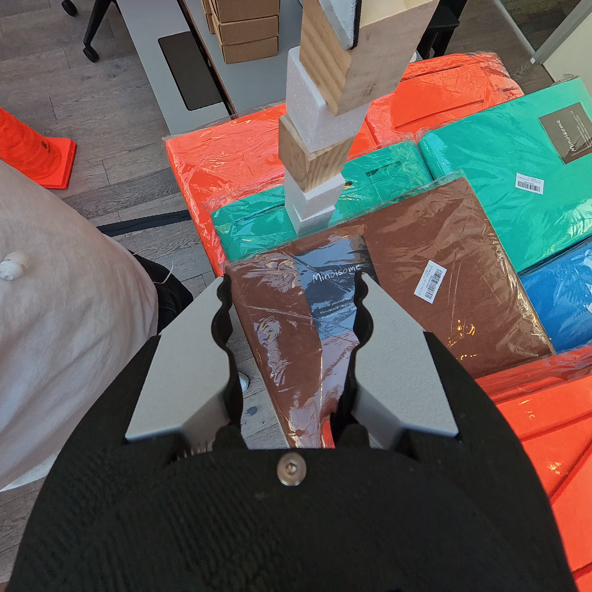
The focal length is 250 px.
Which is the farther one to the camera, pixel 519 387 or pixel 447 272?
pixel 447 272

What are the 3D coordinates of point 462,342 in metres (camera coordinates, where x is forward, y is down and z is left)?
(0.300, 0.056, -0.201)

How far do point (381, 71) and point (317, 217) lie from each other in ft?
0.575

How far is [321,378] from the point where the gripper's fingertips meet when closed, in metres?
0.173

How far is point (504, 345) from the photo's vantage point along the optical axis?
305 millimetres

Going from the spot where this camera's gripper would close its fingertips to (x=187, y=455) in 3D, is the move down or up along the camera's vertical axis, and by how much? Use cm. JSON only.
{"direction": "down", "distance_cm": 5.5}

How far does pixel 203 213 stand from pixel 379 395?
411 mm

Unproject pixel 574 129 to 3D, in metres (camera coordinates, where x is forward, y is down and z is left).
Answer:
(0.425, -0.285, -0.476)

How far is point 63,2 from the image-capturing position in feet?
4.907

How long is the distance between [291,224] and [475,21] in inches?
107.77

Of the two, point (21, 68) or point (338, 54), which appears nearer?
point (338, 54)

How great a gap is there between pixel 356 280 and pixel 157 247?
4.684 feet

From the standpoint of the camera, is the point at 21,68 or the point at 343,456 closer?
the point at 343,456

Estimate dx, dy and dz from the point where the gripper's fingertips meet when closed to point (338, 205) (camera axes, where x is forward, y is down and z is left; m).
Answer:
(0.214, -0.121, -0.065)

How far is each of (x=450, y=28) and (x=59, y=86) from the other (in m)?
2.032

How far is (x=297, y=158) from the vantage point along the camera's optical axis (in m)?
0.233

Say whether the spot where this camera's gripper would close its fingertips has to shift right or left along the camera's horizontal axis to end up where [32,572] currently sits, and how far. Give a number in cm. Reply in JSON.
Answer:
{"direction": "left", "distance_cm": 4.2}

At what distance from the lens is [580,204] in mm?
409

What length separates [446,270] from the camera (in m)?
0.310

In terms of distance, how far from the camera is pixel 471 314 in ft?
1.004

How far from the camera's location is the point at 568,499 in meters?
0.219

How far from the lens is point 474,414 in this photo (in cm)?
6.4

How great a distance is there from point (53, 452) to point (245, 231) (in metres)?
0.331

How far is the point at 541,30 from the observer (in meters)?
1.857

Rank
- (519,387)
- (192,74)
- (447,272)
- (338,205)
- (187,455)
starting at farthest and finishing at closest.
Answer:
(192,74)
(338,205)
(447,272)
(519,387)
(187,455)

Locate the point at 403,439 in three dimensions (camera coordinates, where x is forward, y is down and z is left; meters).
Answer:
(0.062, 0.036, -0.027)

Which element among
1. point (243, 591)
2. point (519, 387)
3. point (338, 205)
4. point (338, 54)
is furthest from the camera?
point (338, 205)
